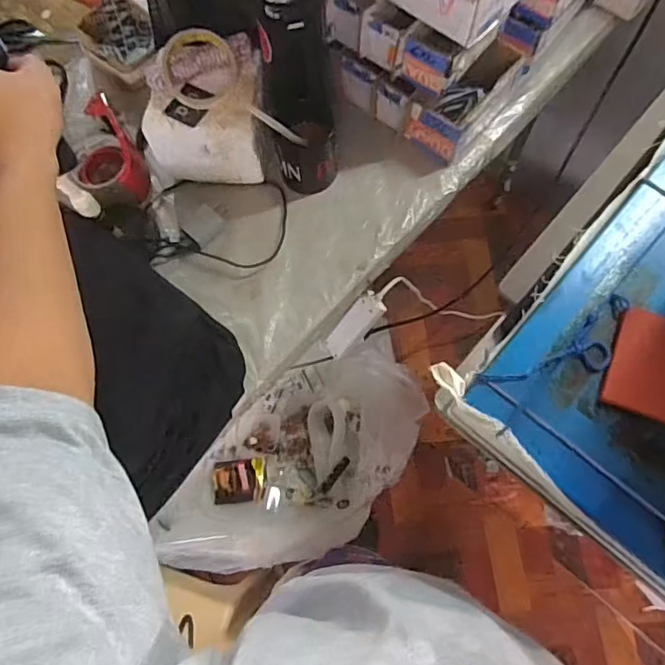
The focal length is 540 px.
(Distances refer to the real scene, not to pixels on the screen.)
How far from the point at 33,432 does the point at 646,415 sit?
456 millimetres

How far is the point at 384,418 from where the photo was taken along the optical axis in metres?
1.383

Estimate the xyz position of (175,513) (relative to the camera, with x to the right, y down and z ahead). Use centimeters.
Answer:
(-29.4, 33.9, 101.9)

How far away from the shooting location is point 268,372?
69.2 centimetres

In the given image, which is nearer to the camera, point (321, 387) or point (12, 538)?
point (12, 538)

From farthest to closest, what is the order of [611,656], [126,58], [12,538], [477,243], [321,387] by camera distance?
[477,243]
[611,656]
[321,387]
[126,58]
[12,538]

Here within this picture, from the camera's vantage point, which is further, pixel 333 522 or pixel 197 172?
pixel 333 522

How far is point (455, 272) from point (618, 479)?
3.885 ft

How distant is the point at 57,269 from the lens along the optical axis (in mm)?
382

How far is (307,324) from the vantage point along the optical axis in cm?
70.6

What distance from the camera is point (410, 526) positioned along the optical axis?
1353 mm

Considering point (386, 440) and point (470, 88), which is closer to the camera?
point (470, 88)

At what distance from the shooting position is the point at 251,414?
1.080 metres

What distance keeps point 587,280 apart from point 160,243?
0.547 meters

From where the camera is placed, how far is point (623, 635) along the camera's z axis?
1258 mm

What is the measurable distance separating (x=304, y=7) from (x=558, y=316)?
0.443 metres

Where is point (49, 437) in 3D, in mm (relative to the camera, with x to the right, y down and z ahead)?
(-150, 56, 288)

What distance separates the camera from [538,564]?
131.7 centimetres

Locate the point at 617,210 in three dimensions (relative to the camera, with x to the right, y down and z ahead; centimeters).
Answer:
(28.0, -12.0, 53.4)

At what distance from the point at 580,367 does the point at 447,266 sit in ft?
3.750

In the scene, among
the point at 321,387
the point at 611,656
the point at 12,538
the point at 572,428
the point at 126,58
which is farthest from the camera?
the point at 611,656

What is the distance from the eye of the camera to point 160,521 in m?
1.024

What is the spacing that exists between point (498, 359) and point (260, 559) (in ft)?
1.797
